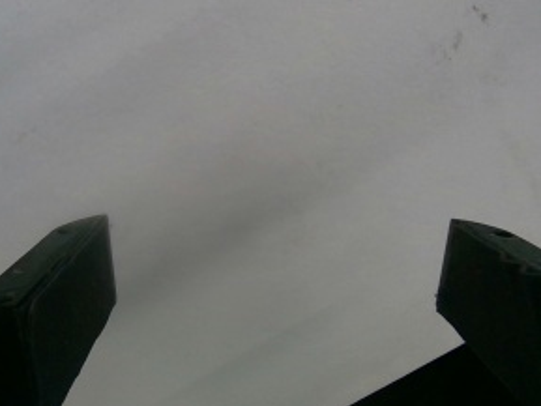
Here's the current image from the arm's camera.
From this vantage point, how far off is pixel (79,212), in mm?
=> 154 millimeters
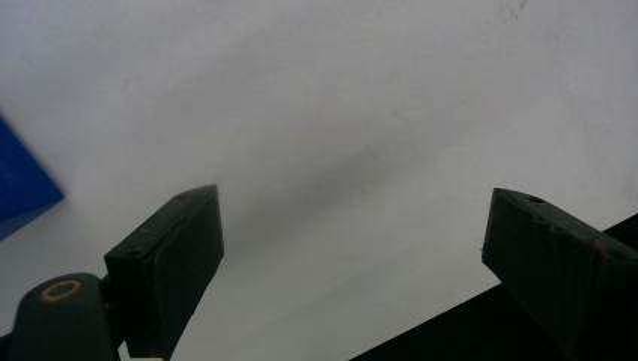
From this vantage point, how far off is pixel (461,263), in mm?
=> 163 millimeters
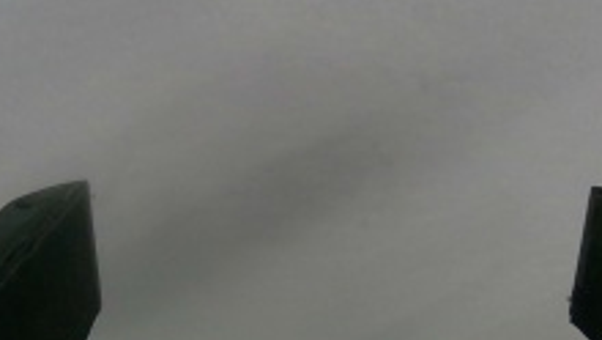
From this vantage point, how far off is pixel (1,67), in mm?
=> 139 millimeters
